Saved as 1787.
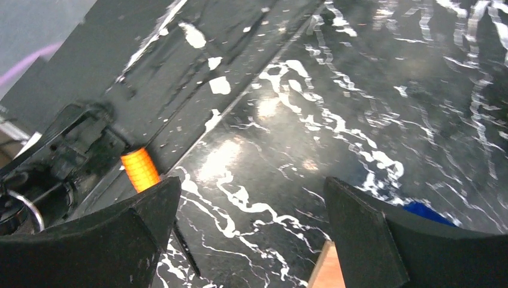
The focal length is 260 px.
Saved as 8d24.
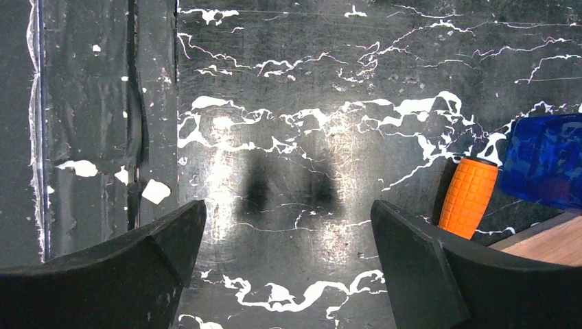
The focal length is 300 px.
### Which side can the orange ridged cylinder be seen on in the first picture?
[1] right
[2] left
[2]

